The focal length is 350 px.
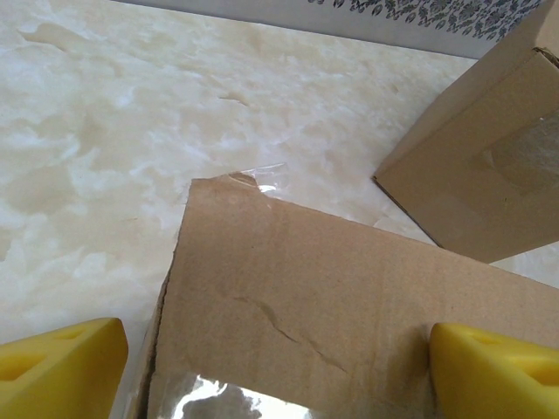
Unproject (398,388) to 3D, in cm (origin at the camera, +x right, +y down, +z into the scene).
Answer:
(3.2, 4.5, 8.7)

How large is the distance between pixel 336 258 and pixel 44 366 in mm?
72

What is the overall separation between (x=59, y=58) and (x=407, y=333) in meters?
0.290

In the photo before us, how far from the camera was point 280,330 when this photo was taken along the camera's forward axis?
0.285 feet

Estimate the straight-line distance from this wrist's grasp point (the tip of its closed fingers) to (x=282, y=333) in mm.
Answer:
8

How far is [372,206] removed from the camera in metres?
0.306

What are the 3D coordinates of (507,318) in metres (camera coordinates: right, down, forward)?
(0.069, 0.031, 0.101)

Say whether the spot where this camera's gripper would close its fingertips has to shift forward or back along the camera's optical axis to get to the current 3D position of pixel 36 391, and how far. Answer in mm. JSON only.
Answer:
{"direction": "back", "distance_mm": 33}

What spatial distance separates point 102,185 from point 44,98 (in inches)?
3.02

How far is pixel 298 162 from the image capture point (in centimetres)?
29.5

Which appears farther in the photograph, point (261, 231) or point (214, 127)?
point (214, 127)

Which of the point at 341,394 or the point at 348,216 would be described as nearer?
the point at 341,394

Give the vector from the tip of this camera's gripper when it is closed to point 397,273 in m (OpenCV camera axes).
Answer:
(0.035, -0.016, 0.006)

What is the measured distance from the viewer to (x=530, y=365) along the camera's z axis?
2.79 inches

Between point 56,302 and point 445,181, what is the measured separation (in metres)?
0.299

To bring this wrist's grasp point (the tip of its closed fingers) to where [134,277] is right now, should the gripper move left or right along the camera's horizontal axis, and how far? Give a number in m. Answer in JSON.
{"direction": "left", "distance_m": 0.086}

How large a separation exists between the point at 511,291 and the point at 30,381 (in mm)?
126

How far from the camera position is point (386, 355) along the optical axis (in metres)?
0.090

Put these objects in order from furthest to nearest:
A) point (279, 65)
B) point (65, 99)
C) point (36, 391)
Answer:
point (279, 65) → point (65, 99) → point (36, 391)

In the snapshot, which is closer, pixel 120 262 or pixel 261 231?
pixel 261 231

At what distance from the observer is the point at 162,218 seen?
23.0cm

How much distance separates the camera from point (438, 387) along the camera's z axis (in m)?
0.089

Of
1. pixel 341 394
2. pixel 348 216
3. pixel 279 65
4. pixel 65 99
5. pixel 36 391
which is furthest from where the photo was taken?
pixel 279 65

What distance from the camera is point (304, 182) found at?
28.8cm

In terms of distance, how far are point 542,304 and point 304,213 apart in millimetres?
80

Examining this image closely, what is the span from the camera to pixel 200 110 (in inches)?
10.99

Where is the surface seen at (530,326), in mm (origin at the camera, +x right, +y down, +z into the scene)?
(77, 34, 102)
